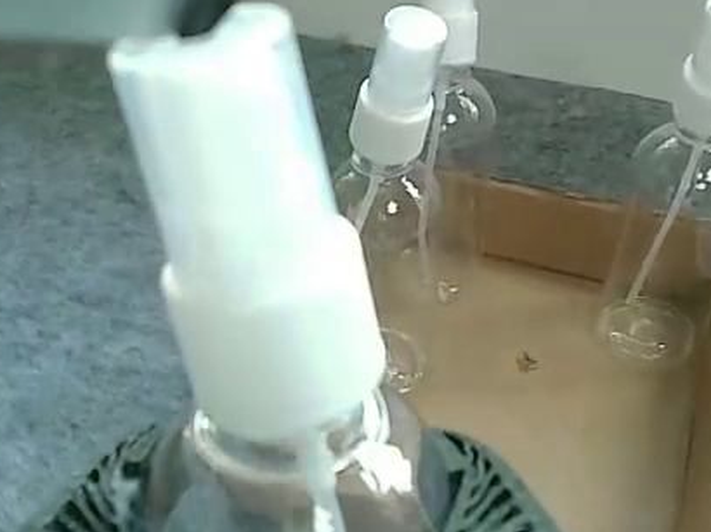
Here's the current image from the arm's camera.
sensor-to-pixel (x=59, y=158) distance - 43 cm
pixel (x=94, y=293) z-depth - 35 cm
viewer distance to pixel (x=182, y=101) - 8 cm
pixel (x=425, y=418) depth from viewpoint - 29 cm
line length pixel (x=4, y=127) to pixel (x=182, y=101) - 42 cm
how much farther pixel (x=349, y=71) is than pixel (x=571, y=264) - 15 cm
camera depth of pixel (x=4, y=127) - 46 cm
